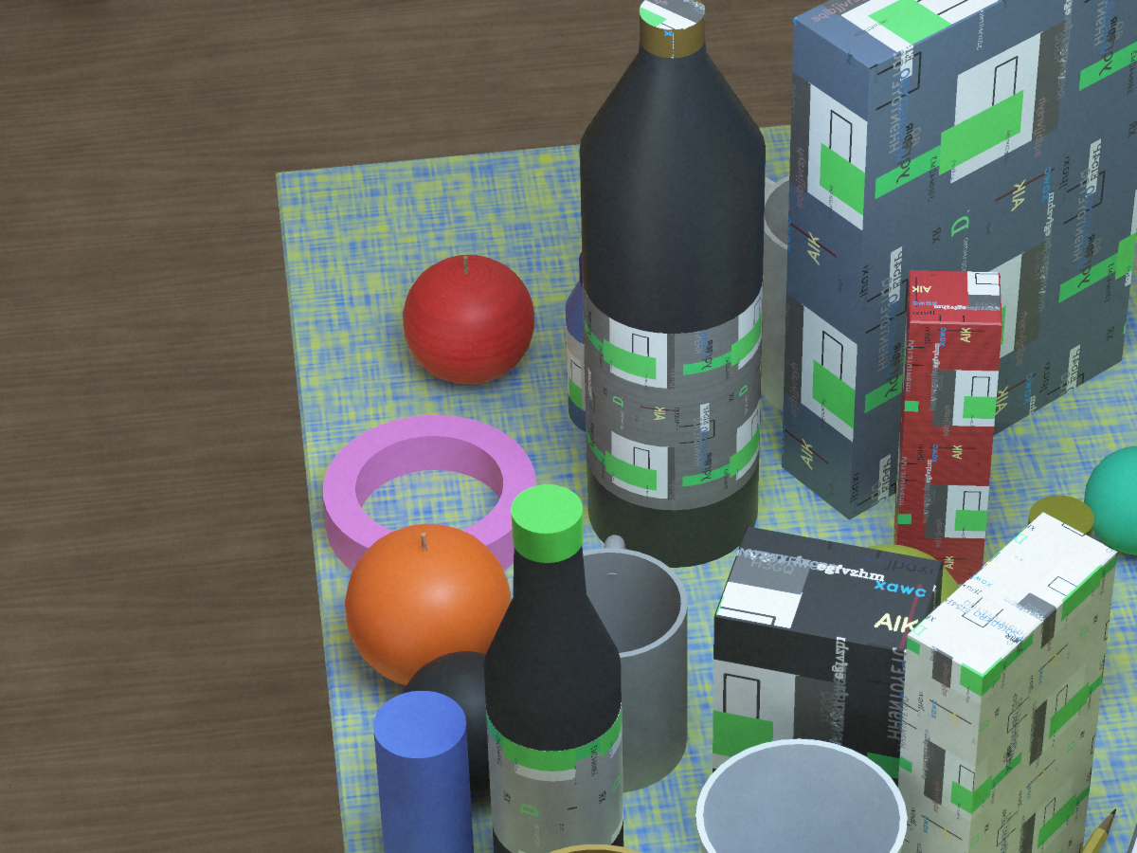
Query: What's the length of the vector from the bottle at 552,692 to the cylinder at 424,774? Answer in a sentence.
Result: The segment joining the bottle at 552,692 and the cylinder at 424,774 has a length of 9 cm.
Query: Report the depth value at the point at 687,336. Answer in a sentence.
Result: The camera is separated from the point at 687,336 by 164 cm.
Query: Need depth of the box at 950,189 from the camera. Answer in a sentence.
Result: From where the picture was taken, the box at 950,189 is about 166 cm away.
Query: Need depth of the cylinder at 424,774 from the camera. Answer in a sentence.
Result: Seen from the camera, the cylinder at 424,774 lies at a depth of 153 cm.
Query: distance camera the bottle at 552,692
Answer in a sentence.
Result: From the viewpoint of this photo, the bottle at 552,692 is 147 cm away.
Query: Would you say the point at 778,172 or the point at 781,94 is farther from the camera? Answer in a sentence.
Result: Between the point at 781,94 and the point at 778,172, the one that lies farther from the camera is the point at 781,94.
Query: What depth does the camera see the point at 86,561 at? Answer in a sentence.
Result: The point at 86,561 sits 266 cm from the camera.
